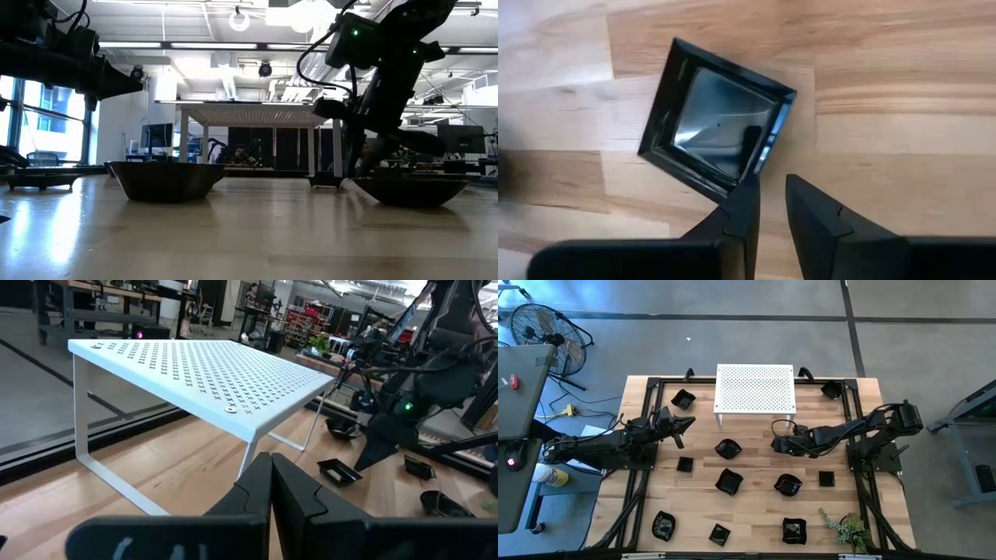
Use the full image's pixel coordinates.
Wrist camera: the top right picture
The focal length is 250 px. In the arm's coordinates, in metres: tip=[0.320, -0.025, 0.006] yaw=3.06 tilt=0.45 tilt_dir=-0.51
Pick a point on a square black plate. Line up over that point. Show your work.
Square black plate: pixel (716, 127)
Spot straight below the gripper: (786, 172)
Gap right in the picture ≈ -0.034 m
Gap up in the picture ≈ 0.021 m
Picture right, in the arm's axes = (cos(yaw), sin(yaw)) = (cos(3.06), sin(3.06)) = (-0.997, 0.082)
Picture up, in the arm's axes = (-sin(yaw), cos(yaw)) = (-0.082, -0.997)
Move = gap right × picture right + gap up × picture up = -0.034 × (-0.997, 0.082) + 0.021 × (-0.082, -0.997) = (0.032, -0.024) m
New position = tip + move = (0.320, -0.025) + (0.032, -0.024) = (0.352, -0.049) m
Length of the move = √(0.032² + (-0.024)²) = 0.040 m
Lined up before moving (within 0.02 m)? 0.040 ≥ 0.02, so no
